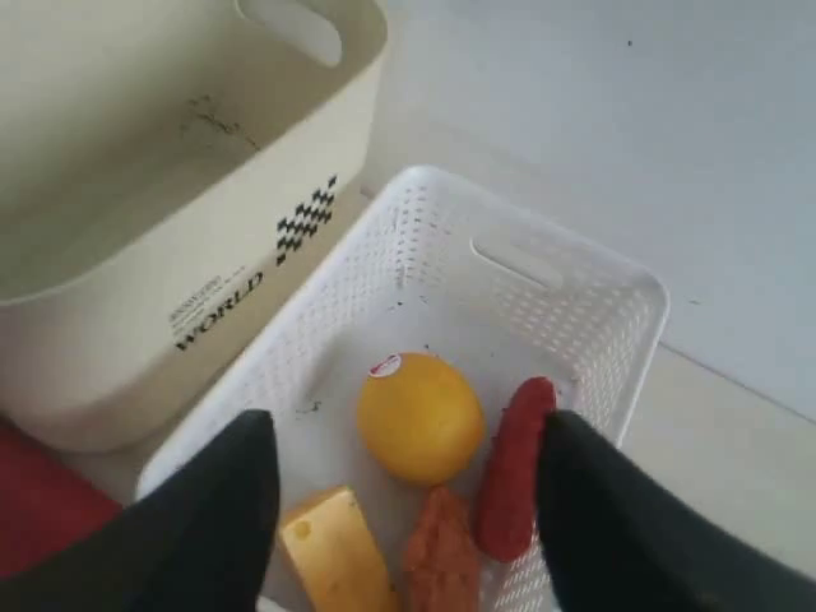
[request] If the cream bin at column 153, row 191 were picked up and set down at the lemon, which way would it have moved across the image: left or right?
[reply] Right.
[request] in this photo, which way does the lemon have to slide to end up at the white perforated basket at column 574, row 293: right or left?
[reply] Right.
[request] To end up at the red sausage, should the cream bin at column 153, row 191 be nudged left or right?
[reply] Right.
